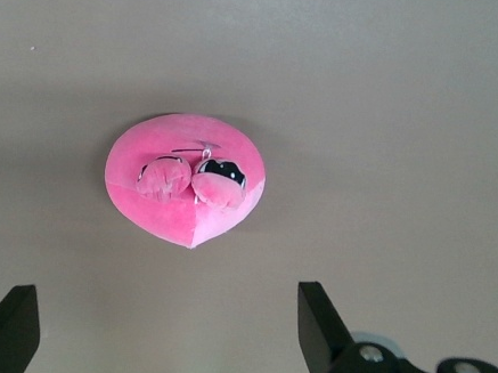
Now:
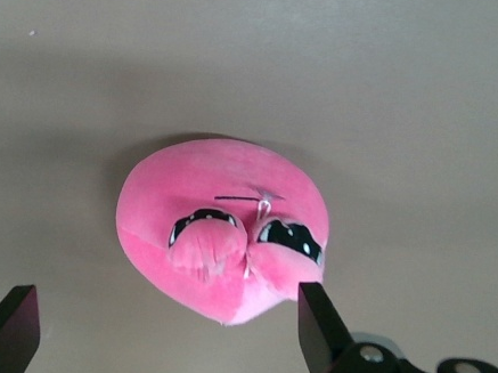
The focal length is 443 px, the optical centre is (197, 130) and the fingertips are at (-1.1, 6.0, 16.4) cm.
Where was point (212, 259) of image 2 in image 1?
[164, 182]
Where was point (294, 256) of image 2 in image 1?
[223, 179]
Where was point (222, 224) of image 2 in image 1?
[171, 160]
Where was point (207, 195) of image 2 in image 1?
[166, 150]
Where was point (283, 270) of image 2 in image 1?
[214, 188]
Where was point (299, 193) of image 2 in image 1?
[235, 145]
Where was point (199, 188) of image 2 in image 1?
[160, 146]
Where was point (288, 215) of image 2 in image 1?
[224, 157]
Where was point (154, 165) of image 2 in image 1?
[129, 135]
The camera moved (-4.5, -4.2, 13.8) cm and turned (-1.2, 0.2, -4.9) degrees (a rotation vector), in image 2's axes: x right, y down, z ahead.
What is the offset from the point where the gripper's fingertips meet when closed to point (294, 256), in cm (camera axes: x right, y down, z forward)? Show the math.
Same point in image 1: (223, 179)
Lens distortion: small
Without the rotation = (223, 179) rotated by (1.2, -0.2, 4.9) degrees = (218, 172)
Parallax in y = 172 − 256 = -84 px
Pixels from centre = 172 − 130 = 42 px
Depth = (focal length × move down − pixels from centre × move ahead) ÷ parallax = (443 × (-4.2) − 42 × 13.8) ÷ (-84) = (-1860.6 − 579.6) ÷ (-84) = -2440.2 ÷ (-84) = 29.0 cm
Right of the camera = (x − centre x) × depth ÷ focal length = (294 − 197) × 29.0 ÷ 443 = 6.3 cm
Down from the camera = (y − centre y) × depth ÷ focal length = (256 − 130) × 29.0 ÷ 443 = 8.2 cm
Offset = (right, down, depth) − fingertips = (6.3, 8.2, 29.0) − (-1.1, 6.0, 16.4) = (7.4, 2.2, 12.6) cm
If I closed now, would that point be between the fingertips? no
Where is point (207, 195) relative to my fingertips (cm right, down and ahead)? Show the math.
Same point in image 1: (166, 150)
Lens distortion: small
Without the rotation = (166, 150) rotated by (1.2, -0.2, 4.9) degrees = (163, 138)
Parallax in y = 138 − 195 = -57 px
Pixels from centre = 138 − 130 = 8 px
Depth = (focal length × move down − pixels from centre × move ahead) ÷ parallax = (443 × (-4.2) − 8 × 13.8) ÷ (-57) = (-1860.6 − 110.4) ÷ (-57) = -1971 ÷ (-57) = 34.6 cm
Right of the camera = (x − centre x) × depth ÷ focal length = (207 − 197) × 34.6 ÷ 443 = 0.8 cm
Down from the camera = (y − centre y) × depth ÷ focal length = (195 − 130) × 34.6 ÷ 443 = 5.1 cm
Offset = (right, down, depth) − fingertips = (0.8, 5.1, 34.6) − (-1.1, 6.0, 16.4) = (1.9, -0.9, 18.2) cm
If I closed now, would that point be between the fingertips? no
